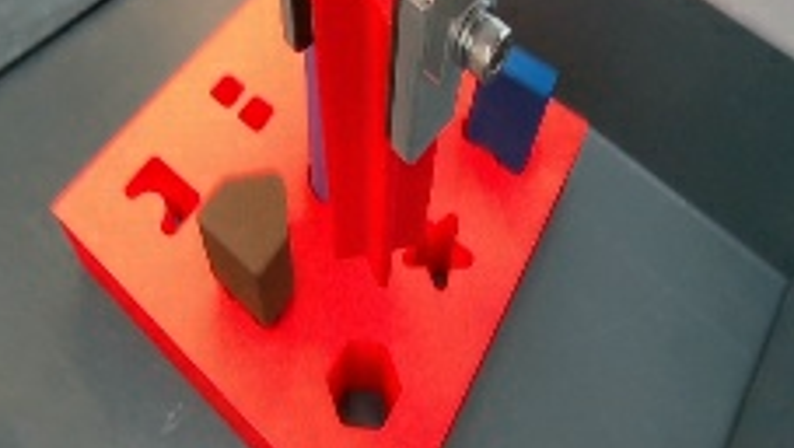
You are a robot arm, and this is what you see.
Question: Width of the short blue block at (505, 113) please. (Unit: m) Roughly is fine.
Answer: Around 0.04m.

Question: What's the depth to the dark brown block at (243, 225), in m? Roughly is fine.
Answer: Around 0.24m.

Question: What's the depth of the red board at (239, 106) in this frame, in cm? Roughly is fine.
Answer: Around 34cm.

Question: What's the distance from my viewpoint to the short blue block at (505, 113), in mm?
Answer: Around 304mm.

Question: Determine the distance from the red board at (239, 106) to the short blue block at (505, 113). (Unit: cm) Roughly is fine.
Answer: Around 16cm.

